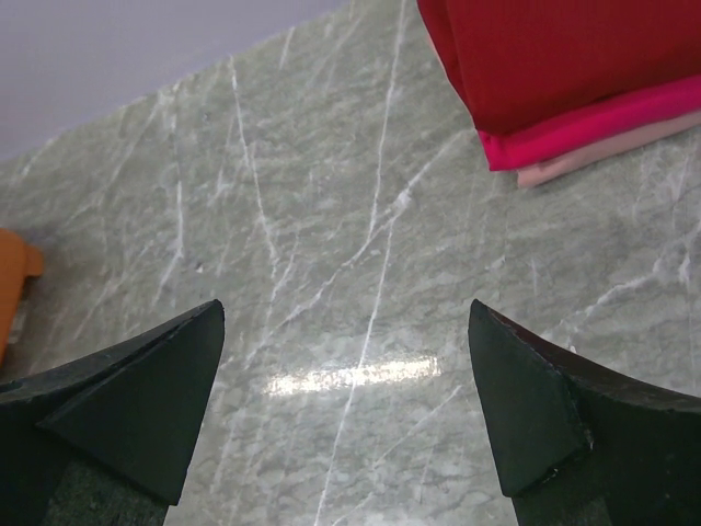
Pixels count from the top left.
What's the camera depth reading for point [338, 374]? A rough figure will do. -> Approx. 14 inches
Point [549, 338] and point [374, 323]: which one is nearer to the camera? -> Point [549, 338]
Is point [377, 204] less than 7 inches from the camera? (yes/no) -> No
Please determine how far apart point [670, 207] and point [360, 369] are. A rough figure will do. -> Approx. 10 inches
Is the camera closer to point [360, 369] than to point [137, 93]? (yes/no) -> Yes
